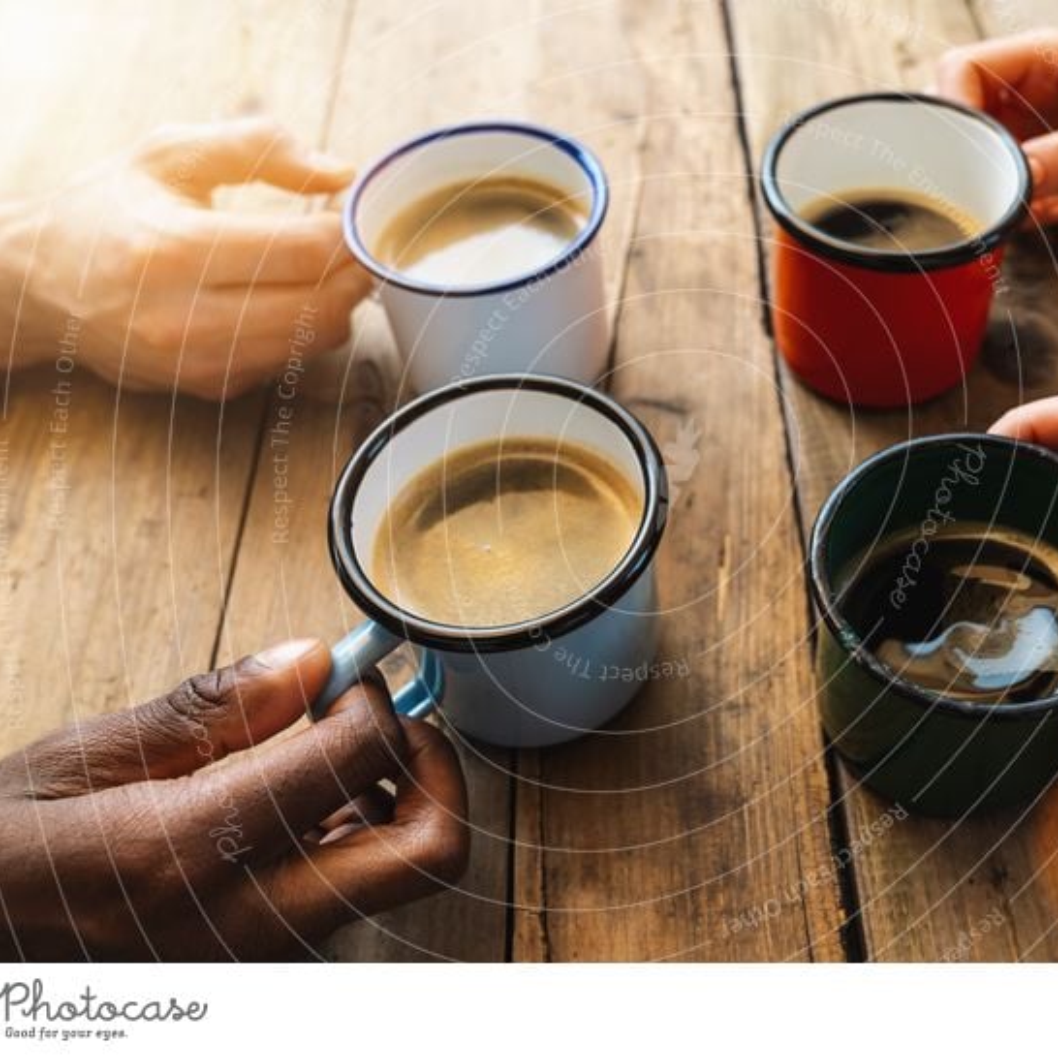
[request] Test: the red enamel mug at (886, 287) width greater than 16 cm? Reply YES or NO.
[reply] NO
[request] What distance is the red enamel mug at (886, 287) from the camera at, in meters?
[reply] Somewhere near 0.542 m.
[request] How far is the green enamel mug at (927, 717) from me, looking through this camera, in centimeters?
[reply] 46.2 cm, roughly.
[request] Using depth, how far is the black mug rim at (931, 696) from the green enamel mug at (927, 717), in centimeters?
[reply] 0.9 cm or so.
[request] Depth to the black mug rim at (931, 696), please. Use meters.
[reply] Estimated at 0.455 m.
